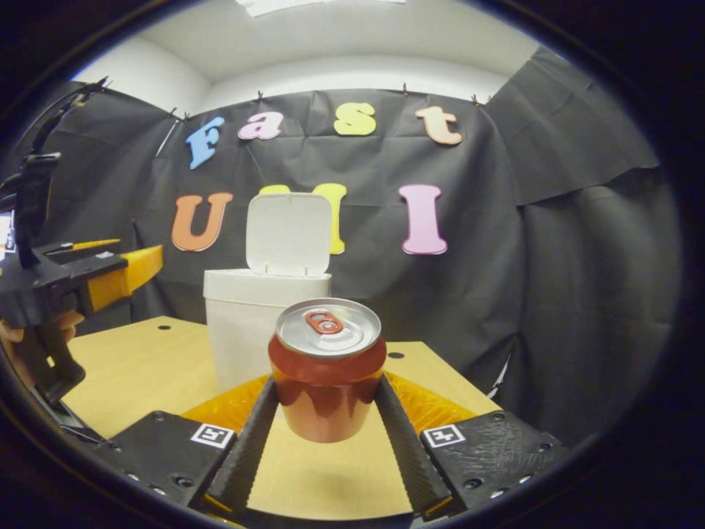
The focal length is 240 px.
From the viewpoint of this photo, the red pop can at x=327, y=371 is 0.094m away.
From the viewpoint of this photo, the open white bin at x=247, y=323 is 0.312m away.
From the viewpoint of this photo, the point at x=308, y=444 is 0.272m away.
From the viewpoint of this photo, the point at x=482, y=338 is 0.795m away.
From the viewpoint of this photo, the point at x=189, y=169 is 0.859m away.
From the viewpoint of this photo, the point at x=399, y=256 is 0.825m away.
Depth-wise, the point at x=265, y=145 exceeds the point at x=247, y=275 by 0.568m.
